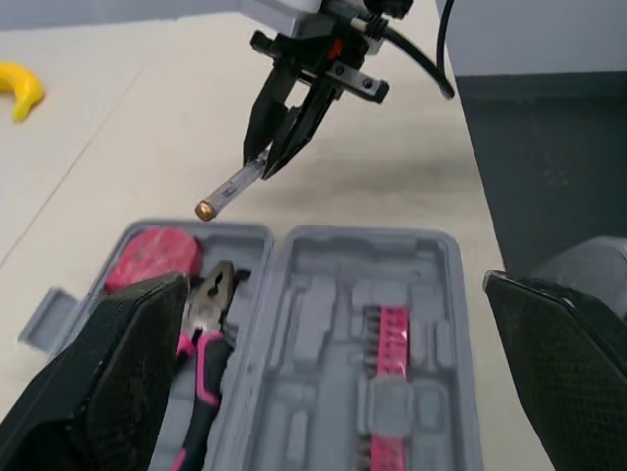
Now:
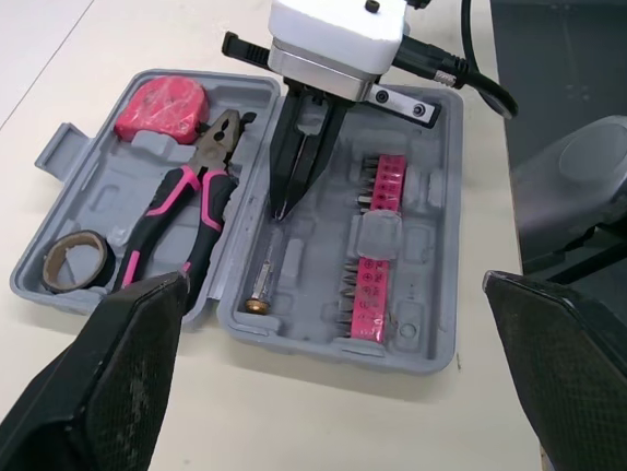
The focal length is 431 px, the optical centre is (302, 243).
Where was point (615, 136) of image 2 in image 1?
[612, 262]
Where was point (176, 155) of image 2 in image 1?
hidden
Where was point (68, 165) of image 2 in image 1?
[55, 334]
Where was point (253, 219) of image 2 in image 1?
[253, 391]
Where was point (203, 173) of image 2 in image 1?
[198, 336]
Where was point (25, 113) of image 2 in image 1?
[14, 266]
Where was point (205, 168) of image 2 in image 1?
[200, 331]
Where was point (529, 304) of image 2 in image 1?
on the gripper
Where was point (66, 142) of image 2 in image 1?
[54, 308]
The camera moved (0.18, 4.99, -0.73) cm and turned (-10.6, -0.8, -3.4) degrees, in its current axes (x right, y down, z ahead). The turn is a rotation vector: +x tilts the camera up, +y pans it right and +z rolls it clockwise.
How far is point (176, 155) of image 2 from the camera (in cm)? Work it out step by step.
Match in image 1: hidden, so can't triangulate
Estimated depth ~ 29.6 cm
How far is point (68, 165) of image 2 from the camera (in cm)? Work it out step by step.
Match in image 1: (55, 334)
Lens distortion: small
Without the rotation = (55, 334) rotated by (10.6, 0.8, 3.4) degrees = (65, 238)
Parallax in y = 238 - 165 = 73 px
Pixels from centre = 238 - 243 = -5 px
Depth = (focal length * move down - pixels from centre * move ahead) / parallax = (431 * 4.99 - (-5) * (-0.73)) / 73 = (2150.69 - 3.65) / 73 = 2147.04 / 73 = 29.4 cm
